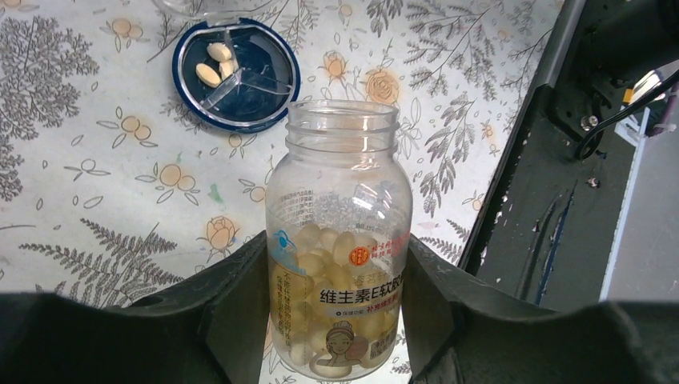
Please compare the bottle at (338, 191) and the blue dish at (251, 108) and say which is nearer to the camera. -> the bottle
